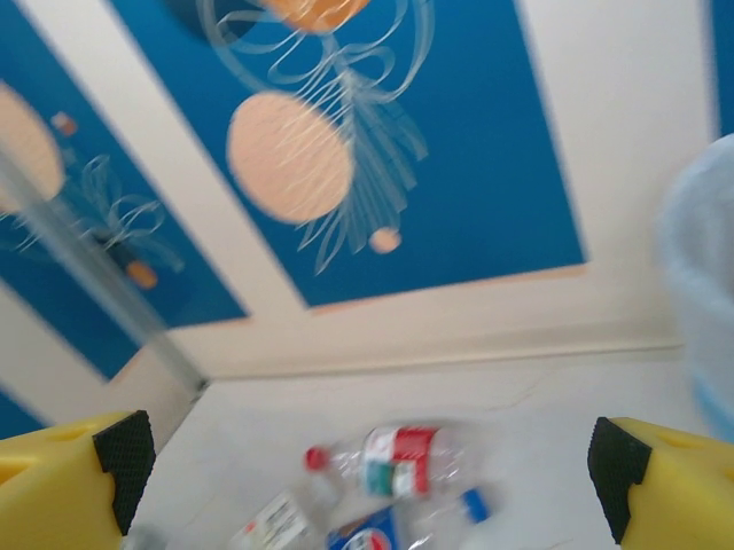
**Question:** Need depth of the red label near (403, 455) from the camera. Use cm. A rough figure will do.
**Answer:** 51

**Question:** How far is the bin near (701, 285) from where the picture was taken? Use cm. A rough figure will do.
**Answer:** 22

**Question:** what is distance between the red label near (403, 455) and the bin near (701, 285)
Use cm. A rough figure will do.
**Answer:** 37

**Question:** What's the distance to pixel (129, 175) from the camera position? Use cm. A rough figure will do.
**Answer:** 67

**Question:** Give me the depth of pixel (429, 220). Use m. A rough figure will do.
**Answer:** 0.55

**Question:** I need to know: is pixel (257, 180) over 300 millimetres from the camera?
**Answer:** yes

